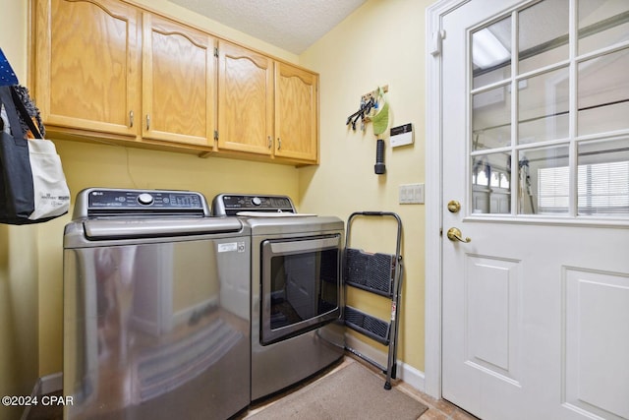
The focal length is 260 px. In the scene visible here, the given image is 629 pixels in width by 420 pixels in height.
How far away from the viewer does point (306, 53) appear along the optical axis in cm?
243

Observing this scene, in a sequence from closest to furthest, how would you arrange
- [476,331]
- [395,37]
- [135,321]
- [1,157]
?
[1,157], [135,321], [476,331], [395,37]

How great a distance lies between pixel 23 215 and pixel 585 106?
6.56ft

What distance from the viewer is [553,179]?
113 centimetres

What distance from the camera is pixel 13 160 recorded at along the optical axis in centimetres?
74

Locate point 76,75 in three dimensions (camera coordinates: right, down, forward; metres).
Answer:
(-1.23, -0.69, 1.35)

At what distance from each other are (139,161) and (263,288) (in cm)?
124

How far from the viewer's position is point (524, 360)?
46.9 inches

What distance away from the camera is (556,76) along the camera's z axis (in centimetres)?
112

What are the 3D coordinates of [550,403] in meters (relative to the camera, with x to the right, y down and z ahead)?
(1.01, 0.82, 1.12)

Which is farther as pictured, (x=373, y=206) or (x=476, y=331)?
(x=373, y=206)

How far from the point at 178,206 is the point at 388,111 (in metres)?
1.47

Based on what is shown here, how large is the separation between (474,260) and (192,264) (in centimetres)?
139

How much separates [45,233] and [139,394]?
1150 mm

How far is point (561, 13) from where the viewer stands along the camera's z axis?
111 cm

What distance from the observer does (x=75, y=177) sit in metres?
1.59

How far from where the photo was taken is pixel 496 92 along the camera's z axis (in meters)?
1.30

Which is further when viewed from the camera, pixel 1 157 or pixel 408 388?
pixel 408 388

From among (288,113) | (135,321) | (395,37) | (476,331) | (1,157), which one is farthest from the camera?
(288,113)

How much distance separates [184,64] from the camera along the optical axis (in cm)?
165

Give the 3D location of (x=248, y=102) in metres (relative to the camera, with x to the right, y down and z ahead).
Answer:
(-0.48, -0.77, 1.89)

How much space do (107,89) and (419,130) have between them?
1761 millimetres

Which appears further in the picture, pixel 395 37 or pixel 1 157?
pixel 395 37
